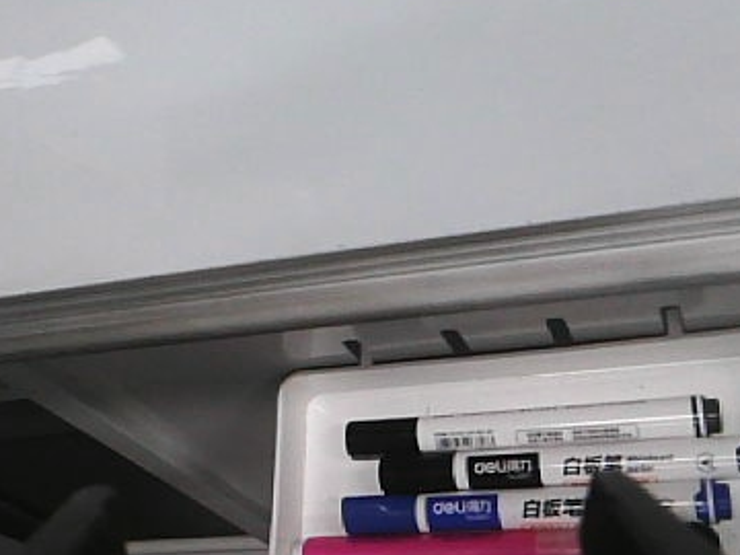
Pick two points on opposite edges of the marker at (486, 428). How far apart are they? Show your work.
Physical size: about 14.4 cm
Endpoints: (345, 438), (721, 414)
Size in pixels = sqrt((721 - 345)^2 + (438 - 414)^2) = 377 px
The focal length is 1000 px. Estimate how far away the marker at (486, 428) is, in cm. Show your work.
Distance from the camera = focal length * physical size / size in pixels = 1000 * 14.4 / 377 = 38.2 cm
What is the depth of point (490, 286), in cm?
24.8
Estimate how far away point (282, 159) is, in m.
0.25
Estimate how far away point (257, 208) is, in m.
0.26
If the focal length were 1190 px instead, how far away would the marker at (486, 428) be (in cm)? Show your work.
Distance from the camera = focal length * physical size / size in pixels = 1190 * 14.4 / 377 = 45.5 cm
